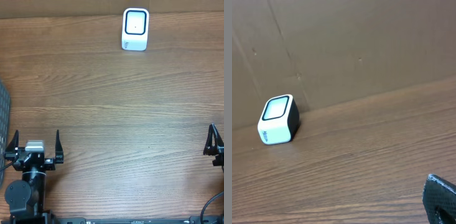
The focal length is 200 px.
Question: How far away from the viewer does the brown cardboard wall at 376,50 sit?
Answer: 571 millimeters.

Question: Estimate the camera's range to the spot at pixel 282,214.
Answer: 318 millimeters.

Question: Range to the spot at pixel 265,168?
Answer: 440 millimeters.

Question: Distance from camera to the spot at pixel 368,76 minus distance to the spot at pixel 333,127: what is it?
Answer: 84 millimeters.

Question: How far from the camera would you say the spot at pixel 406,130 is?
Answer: 431 millimeters.

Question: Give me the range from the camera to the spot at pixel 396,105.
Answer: 535 millimeters.

